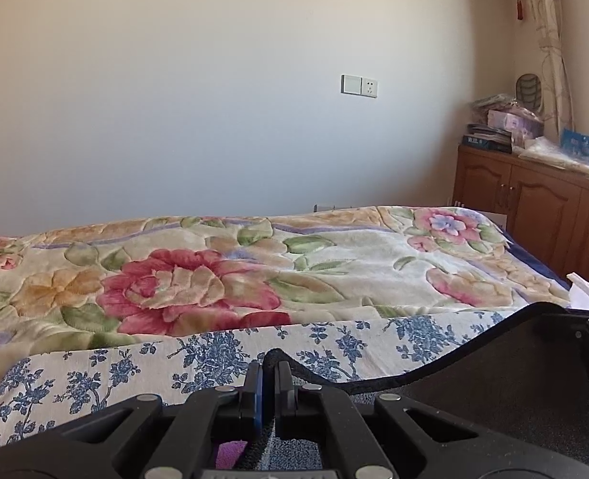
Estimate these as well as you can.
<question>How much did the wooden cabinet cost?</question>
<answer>Can't tell from the photo</answer>
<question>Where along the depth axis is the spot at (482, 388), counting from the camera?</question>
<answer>196 millimeters</answer>
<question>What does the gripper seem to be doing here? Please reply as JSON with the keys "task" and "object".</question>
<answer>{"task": "handling or lifting a piece of fabric", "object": "dark cloth item with black edging"}</answer>
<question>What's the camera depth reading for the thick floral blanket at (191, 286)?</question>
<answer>496 millimeters</answer>
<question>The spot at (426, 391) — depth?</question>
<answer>211 millimeters</answer>
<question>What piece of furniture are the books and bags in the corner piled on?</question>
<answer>The wooden cabinet</answer>
